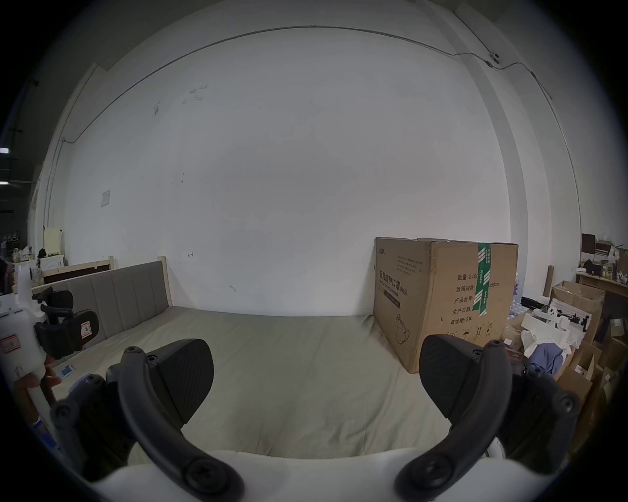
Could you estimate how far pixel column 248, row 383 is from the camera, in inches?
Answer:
Approximately 20.3 in.
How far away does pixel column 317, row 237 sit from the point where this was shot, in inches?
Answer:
Approximately 44.2 in.
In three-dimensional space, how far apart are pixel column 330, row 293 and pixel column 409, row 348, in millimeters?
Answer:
Approximately 625 mm.
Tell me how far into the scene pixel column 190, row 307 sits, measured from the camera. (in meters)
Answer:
Approximately 1.165 m.
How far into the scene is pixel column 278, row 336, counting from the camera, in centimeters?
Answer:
Approximately 87.2 cm.
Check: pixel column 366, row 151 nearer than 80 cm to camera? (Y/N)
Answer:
N.
